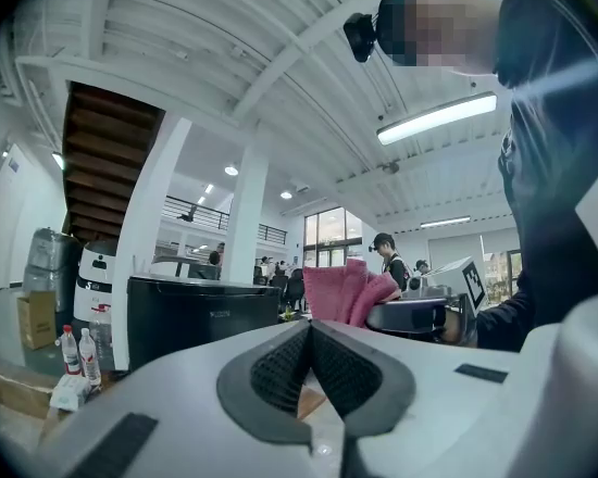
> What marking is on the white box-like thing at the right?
It has a black and white square marker, like a fiducial tag.
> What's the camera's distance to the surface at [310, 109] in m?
1.46
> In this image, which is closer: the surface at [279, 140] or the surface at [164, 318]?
surface at [164, 318]
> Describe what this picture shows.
A fisheye view over a gripper's dark textured jaws shows a bright white workspace with a pink cloth, a black printer-like box, bottles, a staircase and several people.
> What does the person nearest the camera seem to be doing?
They seem to be using a hand-held gripper device near a folded pink cloth.
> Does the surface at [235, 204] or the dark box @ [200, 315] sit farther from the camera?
surface at [235, 204]
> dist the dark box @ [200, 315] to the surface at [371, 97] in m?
2.02
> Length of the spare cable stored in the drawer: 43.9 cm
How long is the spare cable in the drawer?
43.9 cm
